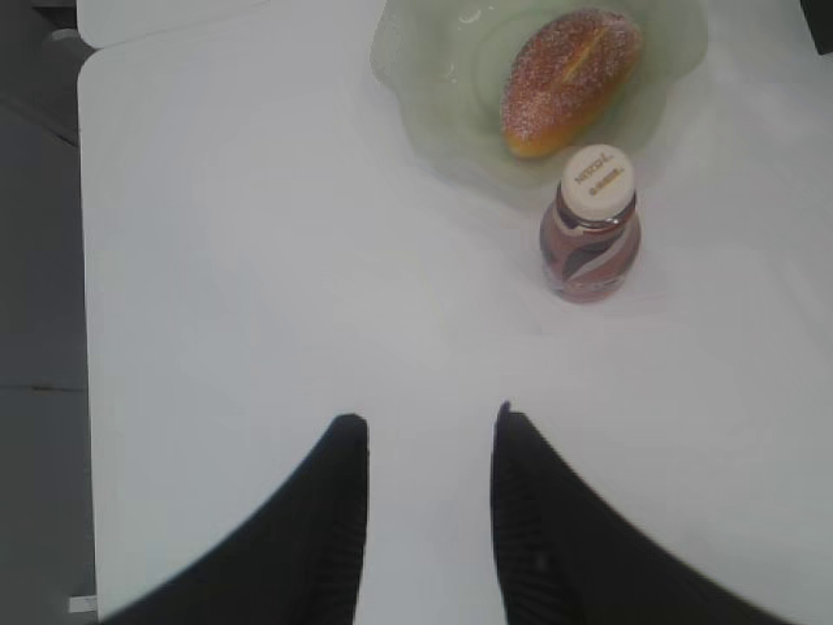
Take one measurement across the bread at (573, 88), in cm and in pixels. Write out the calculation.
Real span ≈ 6.6 cm
Endpoints: (527, 42), (599, 114)
Span in the image = √((599 − 527)² + (114 − 42)²) = 102 px
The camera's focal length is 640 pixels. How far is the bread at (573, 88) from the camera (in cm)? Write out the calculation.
Depth = focal length × real span ÷ span in the image = 640 × 6.6 ÷ 102 = 41.4 cm
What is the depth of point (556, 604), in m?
0.074
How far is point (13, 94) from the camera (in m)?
1.050
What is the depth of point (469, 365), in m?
0.446
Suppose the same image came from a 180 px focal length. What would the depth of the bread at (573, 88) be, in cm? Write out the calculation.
Depth = focal length × real span ÷ span in the image = 180 × 6.6 ÷ 102 = 11.6 cm
